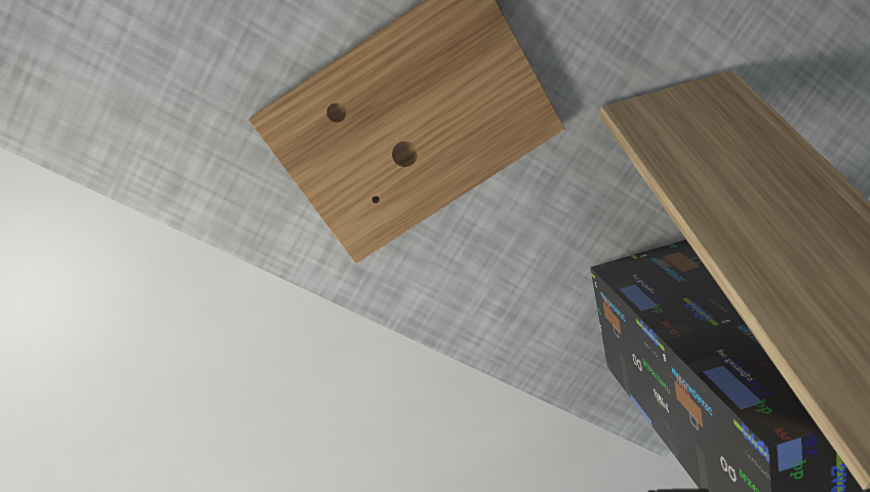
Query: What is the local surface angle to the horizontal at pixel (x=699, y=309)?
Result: 90 deg
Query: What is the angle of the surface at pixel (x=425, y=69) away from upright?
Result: 90 deg
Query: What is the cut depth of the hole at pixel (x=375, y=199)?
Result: 0.2in
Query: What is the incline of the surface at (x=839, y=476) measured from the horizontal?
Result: 0 deg
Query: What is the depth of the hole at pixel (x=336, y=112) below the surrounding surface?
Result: 0.3in
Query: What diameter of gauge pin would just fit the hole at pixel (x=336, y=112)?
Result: 0.4in
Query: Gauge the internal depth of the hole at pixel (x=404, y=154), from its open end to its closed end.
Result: 0.4in
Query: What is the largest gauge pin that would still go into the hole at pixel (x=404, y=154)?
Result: 0.5in
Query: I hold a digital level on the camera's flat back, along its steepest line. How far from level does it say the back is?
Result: 21 deg
